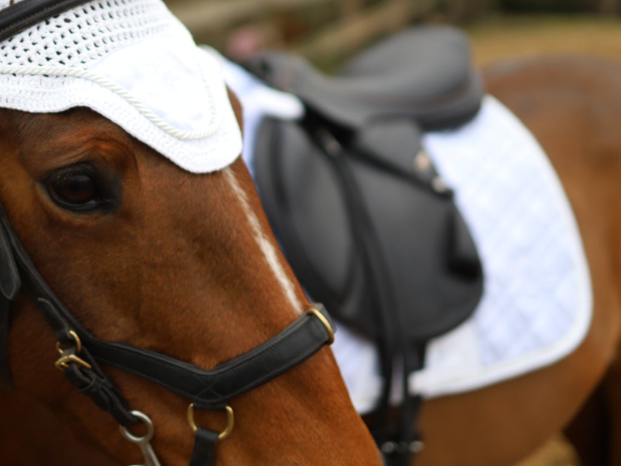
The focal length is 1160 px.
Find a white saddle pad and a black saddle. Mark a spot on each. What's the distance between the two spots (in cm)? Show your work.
White saddle pad: pixel (501, 239), depth: about 175.6 cm
Black saddle: pixel (374, 197), depth: about 167.8 cm
Offset in the image plane: about 21.5 cm
Depth offset = 175.6 - 167.8 = 7.8 cm
Distance = sqrt(offset in the image plane^2 + depth offset^2) = sqrt(21.5^2 + 7.8^2) = 22.9 cm
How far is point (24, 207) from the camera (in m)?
1.213
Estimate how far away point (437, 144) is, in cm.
184.8
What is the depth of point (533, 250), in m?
1.761
